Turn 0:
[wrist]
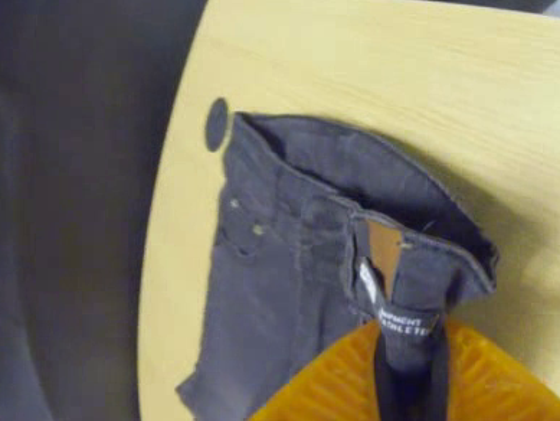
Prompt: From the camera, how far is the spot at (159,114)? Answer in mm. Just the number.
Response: 603

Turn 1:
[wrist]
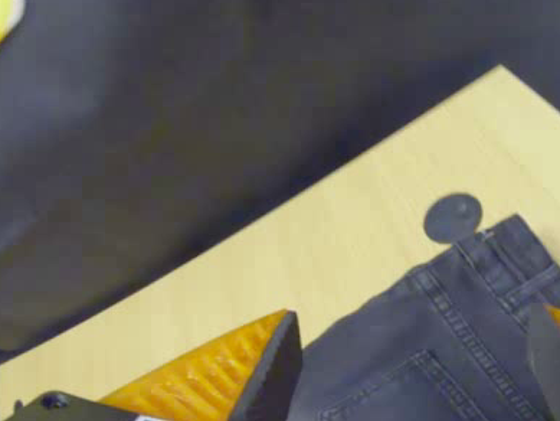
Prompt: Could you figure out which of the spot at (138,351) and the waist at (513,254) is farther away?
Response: spot at (138,351)

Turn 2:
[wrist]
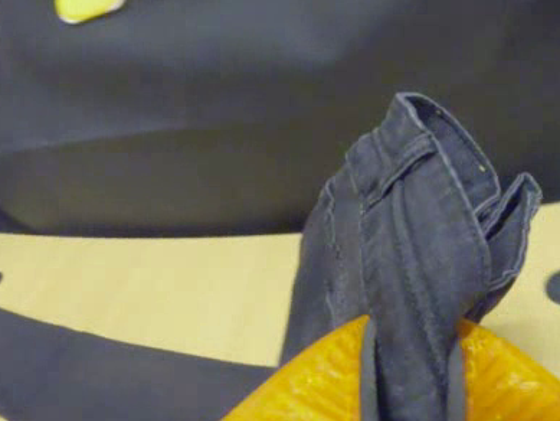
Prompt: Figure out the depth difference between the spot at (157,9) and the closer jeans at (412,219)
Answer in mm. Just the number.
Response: 305

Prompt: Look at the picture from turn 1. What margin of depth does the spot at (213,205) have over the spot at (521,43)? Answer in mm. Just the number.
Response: 122

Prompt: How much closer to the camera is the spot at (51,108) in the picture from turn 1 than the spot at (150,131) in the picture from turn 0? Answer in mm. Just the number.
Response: 187

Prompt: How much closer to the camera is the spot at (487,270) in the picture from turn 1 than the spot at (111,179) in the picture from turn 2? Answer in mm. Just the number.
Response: 356

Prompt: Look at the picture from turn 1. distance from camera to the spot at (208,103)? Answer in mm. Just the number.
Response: 451

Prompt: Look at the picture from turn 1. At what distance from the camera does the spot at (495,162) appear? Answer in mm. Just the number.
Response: 405

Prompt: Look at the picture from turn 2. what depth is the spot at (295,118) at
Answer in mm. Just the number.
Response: 512

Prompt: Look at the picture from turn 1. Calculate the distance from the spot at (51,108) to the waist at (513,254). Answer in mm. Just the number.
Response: 446

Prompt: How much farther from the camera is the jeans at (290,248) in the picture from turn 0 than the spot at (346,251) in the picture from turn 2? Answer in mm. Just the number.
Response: 112

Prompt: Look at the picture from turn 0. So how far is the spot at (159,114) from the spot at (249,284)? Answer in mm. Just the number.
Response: 360

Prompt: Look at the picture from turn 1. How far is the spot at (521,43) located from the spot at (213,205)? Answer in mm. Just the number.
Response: 430

